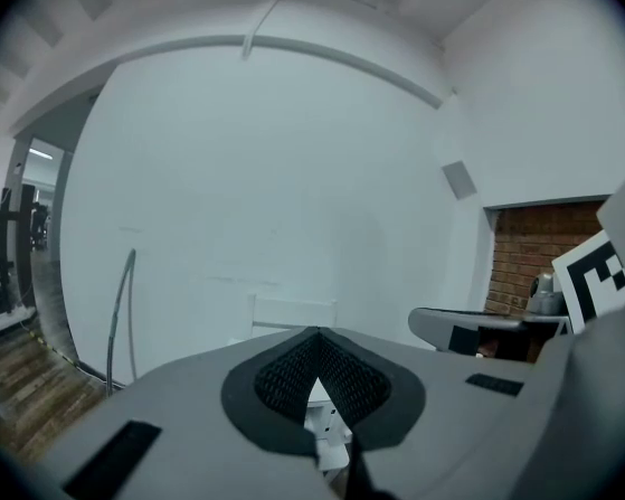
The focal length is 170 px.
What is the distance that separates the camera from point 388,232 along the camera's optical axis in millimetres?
732

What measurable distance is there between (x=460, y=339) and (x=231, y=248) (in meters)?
0.669

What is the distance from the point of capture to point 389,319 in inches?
30.30

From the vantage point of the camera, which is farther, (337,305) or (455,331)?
(337,305)

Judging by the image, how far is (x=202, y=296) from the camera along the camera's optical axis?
599mm

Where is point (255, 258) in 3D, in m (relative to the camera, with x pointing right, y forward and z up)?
(-0.219, 0.631, -0.035)

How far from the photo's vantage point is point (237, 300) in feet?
2.055

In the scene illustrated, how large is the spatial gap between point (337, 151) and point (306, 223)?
0.343 m

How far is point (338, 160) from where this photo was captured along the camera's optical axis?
2.179 feet

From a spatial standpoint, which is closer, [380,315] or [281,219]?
[281,219]

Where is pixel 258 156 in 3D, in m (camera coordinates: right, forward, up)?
(-0.215, 0.602, 0.373)

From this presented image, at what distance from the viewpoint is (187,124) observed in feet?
1.718

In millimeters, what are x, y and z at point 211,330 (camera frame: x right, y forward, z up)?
(-419, 610, -338)

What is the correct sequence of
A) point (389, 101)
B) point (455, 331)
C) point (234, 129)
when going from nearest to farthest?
point (455, 331) → point (234, 129) → point (389, 101)

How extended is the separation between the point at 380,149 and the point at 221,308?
99.6 cm

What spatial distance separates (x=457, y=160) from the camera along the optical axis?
0.678m

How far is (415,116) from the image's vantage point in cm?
72.9

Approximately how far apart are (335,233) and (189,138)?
0.746 m

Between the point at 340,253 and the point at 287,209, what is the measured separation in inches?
10.92

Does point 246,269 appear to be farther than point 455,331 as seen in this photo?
Yes

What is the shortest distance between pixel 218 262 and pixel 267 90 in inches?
31.08

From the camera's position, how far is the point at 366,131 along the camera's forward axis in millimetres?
678

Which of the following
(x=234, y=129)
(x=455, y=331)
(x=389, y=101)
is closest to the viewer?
(x=455, y=331)
